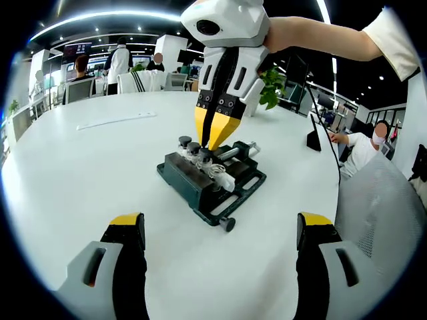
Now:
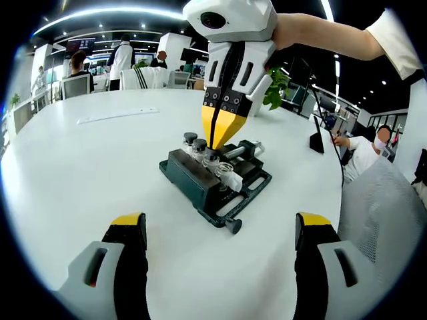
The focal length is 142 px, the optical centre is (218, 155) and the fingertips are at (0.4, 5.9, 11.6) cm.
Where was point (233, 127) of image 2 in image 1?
[227, 128]
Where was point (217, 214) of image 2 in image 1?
[211, 213]
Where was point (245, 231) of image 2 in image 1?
[239, 229]
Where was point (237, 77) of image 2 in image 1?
[231, 81]
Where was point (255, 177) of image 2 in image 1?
[250, 176]
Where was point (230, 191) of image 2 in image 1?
[224, 191]
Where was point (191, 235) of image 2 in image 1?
[187, 233]
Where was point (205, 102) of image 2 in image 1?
[199, 103]
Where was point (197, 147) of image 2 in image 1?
[191, 150]
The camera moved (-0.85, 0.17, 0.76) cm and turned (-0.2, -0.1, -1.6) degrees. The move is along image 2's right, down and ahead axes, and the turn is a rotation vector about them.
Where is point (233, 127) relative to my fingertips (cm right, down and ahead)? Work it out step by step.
In image 1: (227, 128)
Lens distortion: small
With the camera's turn undone = (227, 128) rotated by (0.2, 0.1, 1.6) degrees = (228, 128)
Disparity in x = 228 - 233 = -5 px, too small to triangulate
Depth by eye ~ 13.8 cm
Right of the camera ~ 1.4 cm
Down from the camera ~ -2.9 cm
Offset = (right, down, depth) - fingertips = (1.4, -2.9, 13.8) - (0.4, 5.9, 11.6) = (1.0, -8.8, 2.2) cm
Is that point where the fingertips would close? no
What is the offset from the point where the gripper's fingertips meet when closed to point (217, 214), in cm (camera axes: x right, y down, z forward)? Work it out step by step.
In image 1: (211, 213)
Lens distortion: small
With the camera's turn undone = (211, 213) rotated by (0.2, 0.1, 1.6) degrees = (210, 212)
Disparity in x = 210 - 217 = -7 px, too small to triangulate
Depth by eye ~ 16.0 cm
Right of the camera ~ -0.2 cm
Down from the camera ~ 7.0 cm
Offset = (right, down, depth) - fingertips = (-0.2, 7.0, 16.0) - (0.4, 5.9, 11.6) = (-0.6, 1.1, 4.4) cm
Is that point where the fingertips would close? no
